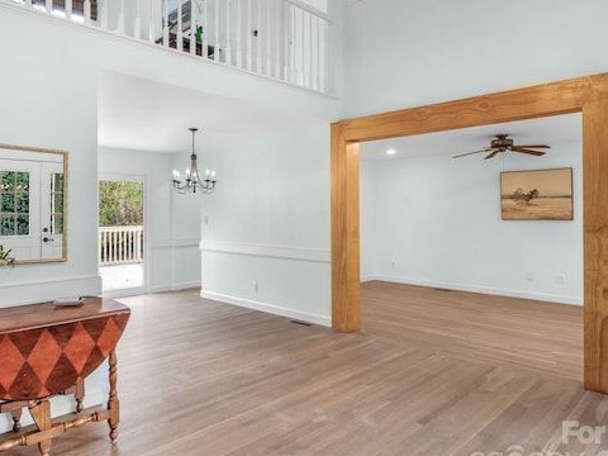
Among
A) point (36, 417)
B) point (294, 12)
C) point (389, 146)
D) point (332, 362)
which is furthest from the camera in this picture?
point (389, 146)

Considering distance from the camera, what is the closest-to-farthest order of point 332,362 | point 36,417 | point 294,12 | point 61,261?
point 36,417 → point 61,261 → point 332,362 → point 294,12

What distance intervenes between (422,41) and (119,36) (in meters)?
2.56

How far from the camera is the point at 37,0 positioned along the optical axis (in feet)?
19.0

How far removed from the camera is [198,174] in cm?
603

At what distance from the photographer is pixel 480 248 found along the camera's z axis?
685cm

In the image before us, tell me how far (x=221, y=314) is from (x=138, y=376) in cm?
201

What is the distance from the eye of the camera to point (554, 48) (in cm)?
330

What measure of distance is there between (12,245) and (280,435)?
183 cm

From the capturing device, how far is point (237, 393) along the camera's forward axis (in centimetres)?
299

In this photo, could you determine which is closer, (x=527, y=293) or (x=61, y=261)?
(x=61, y=261)

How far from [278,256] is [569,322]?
3.29 metres

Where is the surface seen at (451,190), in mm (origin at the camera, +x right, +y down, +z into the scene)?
(2314, -589, 7135)

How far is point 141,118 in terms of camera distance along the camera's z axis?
4.24 m

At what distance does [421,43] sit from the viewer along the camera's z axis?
4034mm

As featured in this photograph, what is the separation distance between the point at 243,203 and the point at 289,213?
83 cm

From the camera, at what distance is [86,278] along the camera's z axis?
108 inches

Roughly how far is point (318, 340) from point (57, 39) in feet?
10.4

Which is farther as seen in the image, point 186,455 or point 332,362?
point 332,362

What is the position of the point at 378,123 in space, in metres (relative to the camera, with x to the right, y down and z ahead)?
(0.70, -1.00, 4.28)

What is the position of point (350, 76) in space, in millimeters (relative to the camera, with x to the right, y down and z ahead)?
(468, -1548, 4588)

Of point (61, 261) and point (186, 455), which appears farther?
point (61, 261)

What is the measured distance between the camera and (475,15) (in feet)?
12.1
